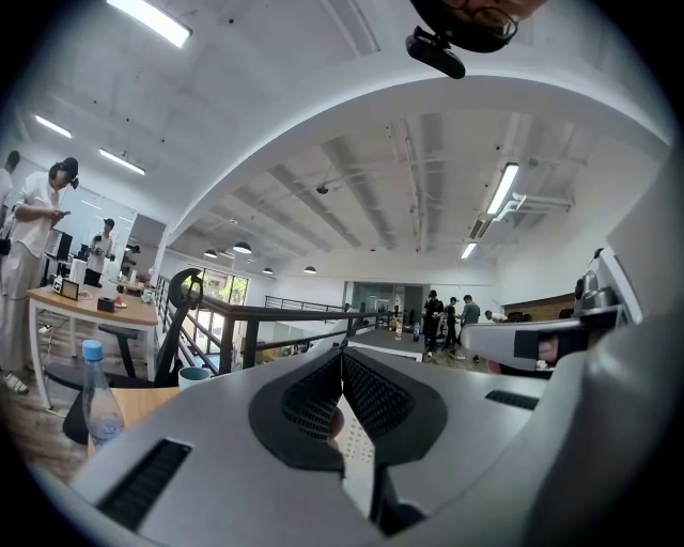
| depth difference (pixel (345, 206) farther than pixel (299, 170)) | 1.20 meters |
| camera-to-pixel (463, 276) distance | 4.78 meters |
| farther target (pixel (352, 181), pixel (328, 248)) | pixel (328, 248) |
| pixel (251, 224) observed depth | 5.10 meters |
| pixel (319, 188) camera depth | 2.46 meters |
